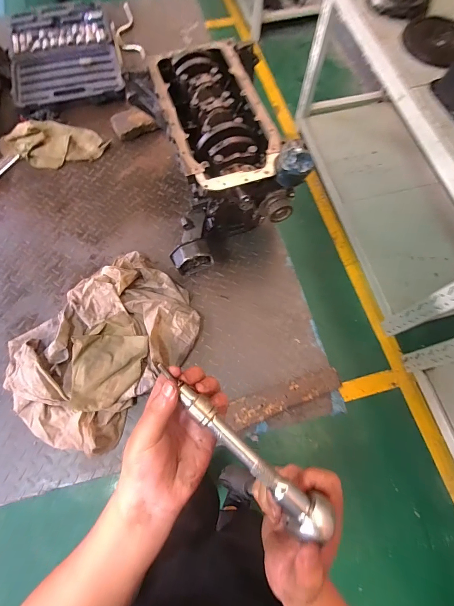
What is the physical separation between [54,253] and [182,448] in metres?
0.786

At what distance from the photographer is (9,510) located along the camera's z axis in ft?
4.146

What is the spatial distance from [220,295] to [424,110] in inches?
37.57

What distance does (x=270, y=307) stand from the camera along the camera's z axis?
82.0cm

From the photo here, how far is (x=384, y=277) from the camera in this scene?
1.491 meters

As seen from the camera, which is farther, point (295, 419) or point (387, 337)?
point (387, 337)

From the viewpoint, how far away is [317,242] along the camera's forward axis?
5.514ft

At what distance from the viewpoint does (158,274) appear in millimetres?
830

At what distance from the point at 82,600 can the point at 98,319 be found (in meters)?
0.579

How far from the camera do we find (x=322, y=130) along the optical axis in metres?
1.749

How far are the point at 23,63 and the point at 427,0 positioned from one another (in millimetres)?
1578

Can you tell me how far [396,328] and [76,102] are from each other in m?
1.569

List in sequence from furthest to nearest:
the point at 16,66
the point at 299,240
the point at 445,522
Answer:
the point at 299,240 → the point at 445,522 → the point at 16,66

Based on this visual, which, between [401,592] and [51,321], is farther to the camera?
[401,592]

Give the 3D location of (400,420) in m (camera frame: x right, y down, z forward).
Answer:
(0.775, 0.523, 1.324)

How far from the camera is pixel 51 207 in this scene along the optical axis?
91.6cm

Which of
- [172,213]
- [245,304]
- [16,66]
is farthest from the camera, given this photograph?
[16,66]

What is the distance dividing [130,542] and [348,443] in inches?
52.46

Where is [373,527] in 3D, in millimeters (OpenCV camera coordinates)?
(605, 926, 1224)

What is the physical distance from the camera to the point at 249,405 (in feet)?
2.256

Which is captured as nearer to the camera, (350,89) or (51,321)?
(51,321)

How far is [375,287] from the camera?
1.499 meters

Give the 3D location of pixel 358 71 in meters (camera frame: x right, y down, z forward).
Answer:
(0.924, -1.622, 2.085)
